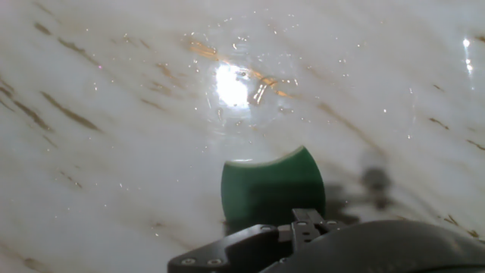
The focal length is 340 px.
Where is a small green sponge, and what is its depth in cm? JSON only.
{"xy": [270, 188], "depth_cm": 34.4}
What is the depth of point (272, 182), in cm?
34.4
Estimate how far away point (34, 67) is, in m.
0.358
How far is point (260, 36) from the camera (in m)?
0.357
